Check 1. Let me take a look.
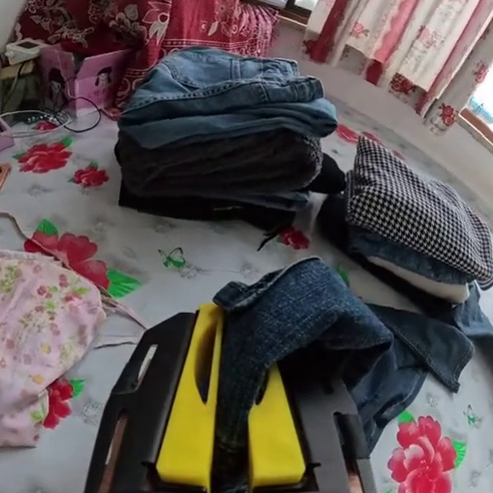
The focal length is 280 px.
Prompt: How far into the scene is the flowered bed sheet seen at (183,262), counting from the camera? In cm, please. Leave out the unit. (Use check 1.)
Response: 54.3

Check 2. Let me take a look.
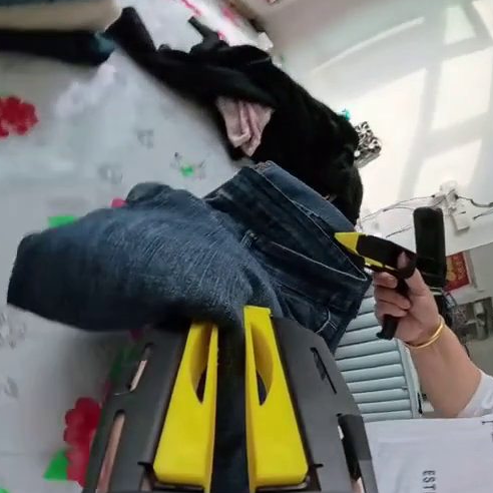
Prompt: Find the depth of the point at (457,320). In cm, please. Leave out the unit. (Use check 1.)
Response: 64.2

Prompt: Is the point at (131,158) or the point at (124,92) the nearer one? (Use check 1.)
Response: point at (131,158)

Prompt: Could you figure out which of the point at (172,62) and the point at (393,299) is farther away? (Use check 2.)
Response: point at (172,62)

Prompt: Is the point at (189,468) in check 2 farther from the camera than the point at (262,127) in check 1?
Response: No

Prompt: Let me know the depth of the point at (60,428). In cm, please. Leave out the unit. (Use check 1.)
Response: 28.1

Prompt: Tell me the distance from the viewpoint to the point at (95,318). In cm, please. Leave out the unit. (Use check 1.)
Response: 37.9

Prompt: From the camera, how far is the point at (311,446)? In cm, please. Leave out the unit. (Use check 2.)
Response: 5.9

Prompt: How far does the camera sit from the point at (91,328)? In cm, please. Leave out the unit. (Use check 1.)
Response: 36.9

